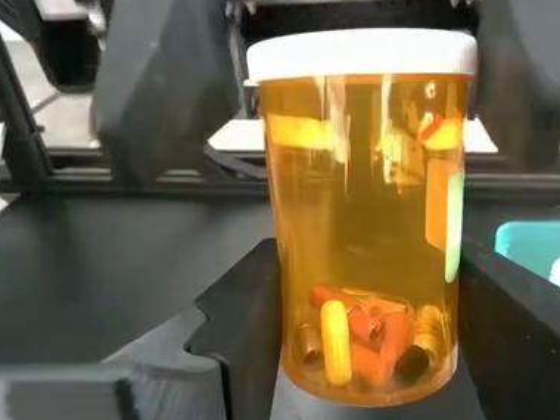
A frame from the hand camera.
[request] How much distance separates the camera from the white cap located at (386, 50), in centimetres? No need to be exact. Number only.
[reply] 8
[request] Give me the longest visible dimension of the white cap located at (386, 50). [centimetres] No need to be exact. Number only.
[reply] 4
